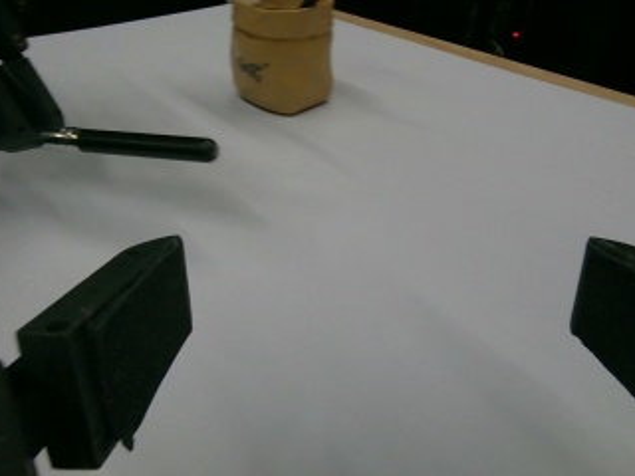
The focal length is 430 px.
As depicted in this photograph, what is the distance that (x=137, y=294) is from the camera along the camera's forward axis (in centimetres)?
7.4

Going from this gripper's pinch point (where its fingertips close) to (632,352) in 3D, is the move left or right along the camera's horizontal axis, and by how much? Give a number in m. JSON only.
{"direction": "right", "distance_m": 0.043}

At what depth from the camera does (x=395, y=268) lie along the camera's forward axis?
8.30 inches

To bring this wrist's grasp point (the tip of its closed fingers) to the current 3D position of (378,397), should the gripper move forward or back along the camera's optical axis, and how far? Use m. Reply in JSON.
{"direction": "forward", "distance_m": 0.047}

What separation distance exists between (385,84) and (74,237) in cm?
28.4

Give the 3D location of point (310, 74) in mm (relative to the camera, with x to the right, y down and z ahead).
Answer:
(-5, -124, 326)

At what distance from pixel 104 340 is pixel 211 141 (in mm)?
157

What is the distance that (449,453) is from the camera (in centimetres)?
14.3

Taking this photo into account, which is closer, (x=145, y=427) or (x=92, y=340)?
(x=92, y=340)

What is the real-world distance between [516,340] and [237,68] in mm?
282

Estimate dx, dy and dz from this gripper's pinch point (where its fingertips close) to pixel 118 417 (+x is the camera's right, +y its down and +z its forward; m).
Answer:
(-0.046, 0.021, -0.044)

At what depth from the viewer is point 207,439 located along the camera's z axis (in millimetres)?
150

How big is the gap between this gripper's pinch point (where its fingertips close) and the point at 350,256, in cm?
10.6

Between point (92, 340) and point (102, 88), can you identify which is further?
point (102, 88)

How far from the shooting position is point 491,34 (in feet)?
5.823

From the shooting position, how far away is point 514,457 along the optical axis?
0.463 feet

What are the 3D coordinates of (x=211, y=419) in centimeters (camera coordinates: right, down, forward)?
(-3.7, 6.4, 15.5)

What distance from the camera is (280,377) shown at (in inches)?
6.55

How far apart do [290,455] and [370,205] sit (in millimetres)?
146

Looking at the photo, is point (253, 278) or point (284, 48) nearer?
point (253, 278)

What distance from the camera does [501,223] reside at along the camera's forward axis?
0.779ft

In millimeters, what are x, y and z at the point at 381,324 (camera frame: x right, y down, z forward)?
(28, 37, 185)

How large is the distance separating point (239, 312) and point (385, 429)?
0.262ft

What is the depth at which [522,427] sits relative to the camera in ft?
0.488

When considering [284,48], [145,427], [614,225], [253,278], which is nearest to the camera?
[145,427]

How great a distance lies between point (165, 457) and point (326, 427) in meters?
0.054

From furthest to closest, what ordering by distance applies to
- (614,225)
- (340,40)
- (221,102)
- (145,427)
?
(340,40) → (221,102) → (614,225) → (145,427)
